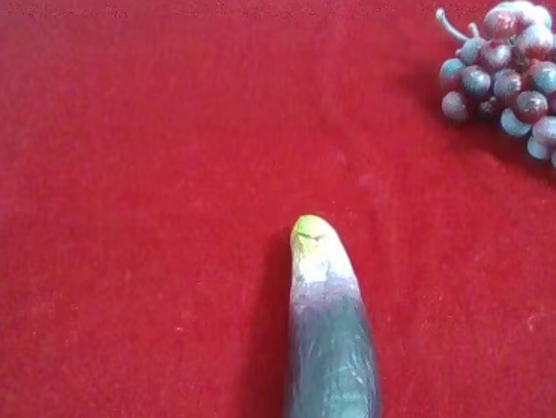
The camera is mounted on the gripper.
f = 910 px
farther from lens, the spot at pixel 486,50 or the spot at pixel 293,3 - The spot at pixel 293,3.
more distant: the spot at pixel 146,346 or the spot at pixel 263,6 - The spot at pixel 263,6.
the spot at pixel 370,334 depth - 42.3 centimeters.
